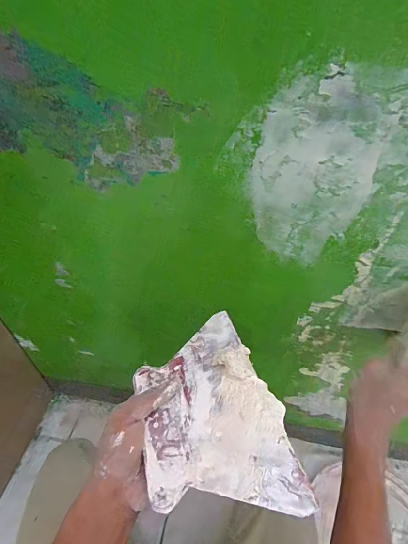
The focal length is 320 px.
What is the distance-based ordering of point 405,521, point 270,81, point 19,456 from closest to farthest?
point 270,81 → point 405,521 → point 19,456

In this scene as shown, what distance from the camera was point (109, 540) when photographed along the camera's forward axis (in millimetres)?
285

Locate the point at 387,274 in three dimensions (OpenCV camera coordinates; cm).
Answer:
(24.2, 0.4, 42.8)

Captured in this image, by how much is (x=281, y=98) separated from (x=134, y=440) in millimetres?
351

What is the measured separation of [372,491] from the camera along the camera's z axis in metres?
0.334

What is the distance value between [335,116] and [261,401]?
287mm

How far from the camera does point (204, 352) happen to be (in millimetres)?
384

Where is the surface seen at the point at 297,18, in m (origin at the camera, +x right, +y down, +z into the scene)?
(0.078, -0.210, 0.268)

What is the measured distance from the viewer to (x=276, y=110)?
31.5 centimetres

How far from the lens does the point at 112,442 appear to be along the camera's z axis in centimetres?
29.8

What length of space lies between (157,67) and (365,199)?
0.259 metres

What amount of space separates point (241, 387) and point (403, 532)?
2.272ft

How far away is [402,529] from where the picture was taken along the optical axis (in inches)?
27.64

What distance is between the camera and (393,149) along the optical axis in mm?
319

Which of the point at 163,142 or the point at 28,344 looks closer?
the point at 163,142

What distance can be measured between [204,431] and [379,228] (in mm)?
299

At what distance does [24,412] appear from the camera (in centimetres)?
82.5

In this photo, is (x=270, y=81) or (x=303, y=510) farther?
(x=270, y=81)

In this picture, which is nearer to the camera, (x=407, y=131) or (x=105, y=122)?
(x=407, y=131)

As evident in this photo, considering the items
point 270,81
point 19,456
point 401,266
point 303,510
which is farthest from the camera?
point 19,456

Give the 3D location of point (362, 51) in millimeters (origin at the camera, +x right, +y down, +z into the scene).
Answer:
(133, -185, 271)

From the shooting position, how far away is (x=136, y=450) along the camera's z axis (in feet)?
1.002

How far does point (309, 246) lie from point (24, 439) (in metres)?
0.869
